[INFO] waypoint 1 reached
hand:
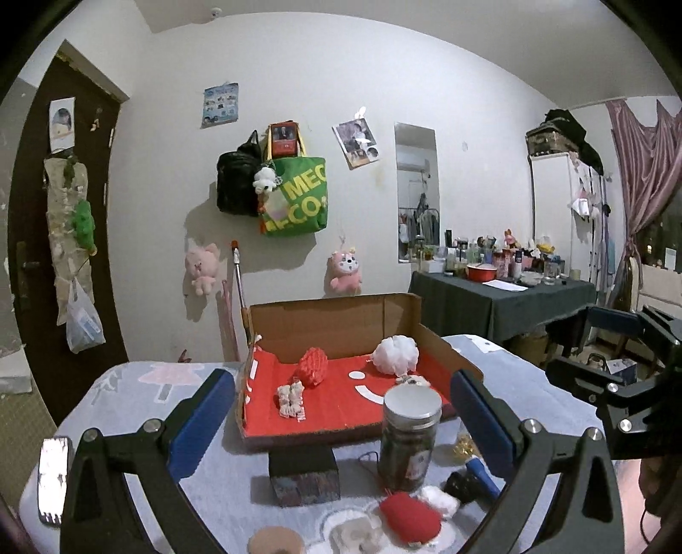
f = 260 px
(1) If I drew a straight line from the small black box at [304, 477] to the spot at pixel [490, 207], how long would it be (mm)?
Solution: 1939 mm.
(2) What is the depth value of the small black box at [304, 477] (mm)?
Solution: 205 mm.
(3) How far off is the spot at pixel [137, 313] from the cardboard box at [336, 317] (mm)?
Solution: 1370 mm.
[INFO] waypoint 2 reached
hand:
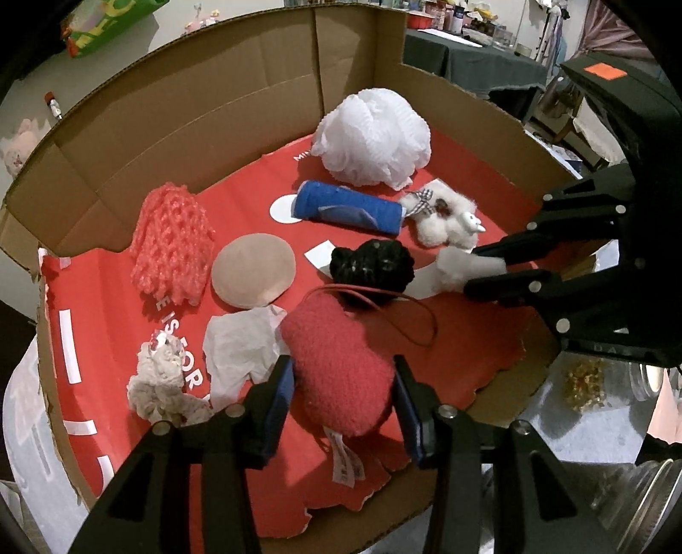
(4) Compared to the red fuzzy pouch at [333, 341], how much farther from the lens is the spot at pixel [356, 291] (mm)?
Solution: 23 mm.
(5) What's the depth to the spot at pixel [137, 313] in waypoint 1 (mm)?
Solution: 1201 mm.
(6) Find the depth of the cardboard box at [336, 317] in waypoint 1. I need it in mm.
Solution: 546 mm.
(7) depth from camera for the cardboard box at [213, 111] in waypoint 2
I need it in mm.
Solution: 145 mm.
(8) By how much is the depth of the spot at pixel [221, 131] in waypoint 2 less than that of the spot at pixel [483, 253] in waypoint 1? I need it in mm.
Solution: 1304 mm.
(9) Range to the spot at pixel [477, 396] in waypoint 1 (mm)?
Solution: 84 mm.
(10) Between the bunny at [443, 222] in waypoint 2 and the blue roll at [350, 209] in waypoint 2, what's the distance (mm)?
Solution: 65 mm.
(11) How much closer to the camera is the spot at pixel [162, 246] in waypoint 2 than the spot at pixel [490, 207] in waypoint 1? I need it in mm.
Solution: 1462 mm.
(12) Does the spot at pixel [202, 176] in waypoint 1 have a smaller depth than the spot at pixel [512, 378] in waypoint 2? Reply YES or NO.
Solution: NO.
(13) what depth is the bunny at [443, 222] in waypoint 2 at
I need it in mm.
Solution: 164 mm.
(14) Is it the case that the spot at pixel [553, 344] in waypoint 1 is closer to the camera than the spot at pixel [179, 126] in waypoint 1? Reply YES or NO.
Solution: NO.
